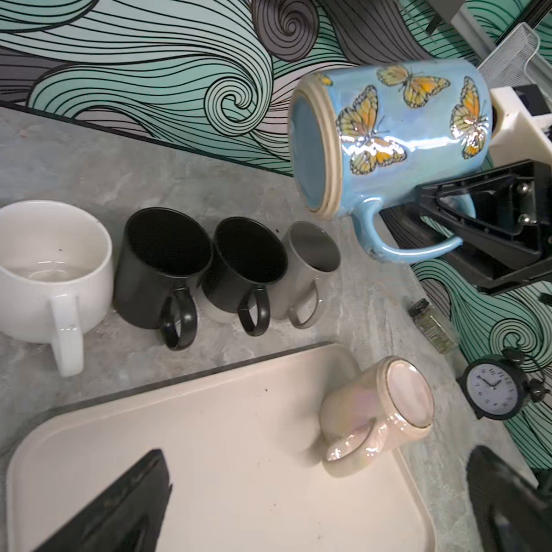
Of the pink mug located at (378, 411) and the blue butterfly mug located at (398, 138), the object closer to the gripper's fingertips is the blue butterfly mug.
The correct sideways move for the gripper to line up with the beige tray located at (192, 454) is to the left.
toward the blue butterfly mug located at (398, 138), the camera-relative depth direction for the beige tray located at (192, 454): closer
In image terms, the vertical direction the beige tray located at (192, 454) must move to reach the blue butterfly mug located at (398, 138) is up.
